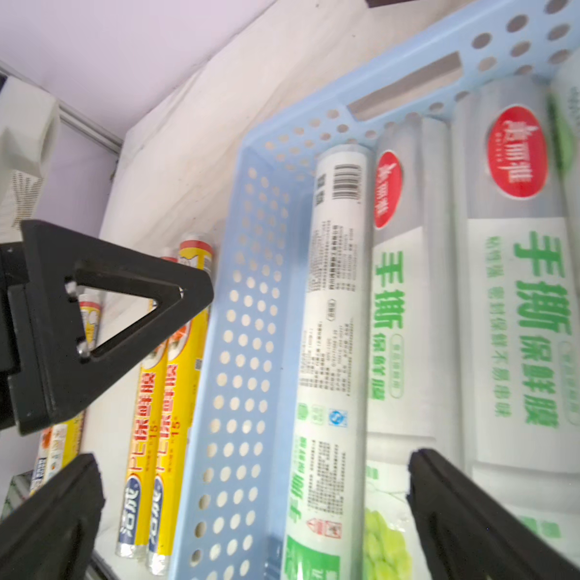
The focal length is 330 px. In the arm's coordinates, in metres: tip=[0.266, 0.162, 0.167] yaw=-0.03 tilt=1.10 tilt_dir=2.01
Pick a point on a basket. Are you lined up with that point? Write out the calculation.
Basket: pixel (497, 39)
Spot straight below the gripper: (395, 464)
Offset right in the image ≈ 0.100 m
Offset up in the image ≈ 0.191 m
Image right, in the arm's axes = (cos(yaw), sin(yaw)) = (cos(-0.03), sin(-0.03)) = (1.000, -0.030)
Image up, in the arm's axes = (-sin(yaw), cos(yaw)) = (0.030, 1.000)
Move = offset right * image right + offset up * image up = 0.100 * (1.000, -0.030) + 0.191 * (0.030, 1.000) = (0.106, 0.188) m
New position = tip + move = (0.266, 0.162) + (0.106, 0.188) = (0.372, 0.350) m
Distance to move = sqrt(0.106^2 + 0.188^2) = 0.216 m
Lined up (within 0.02 m)? 0.216 >= 0.02, so no
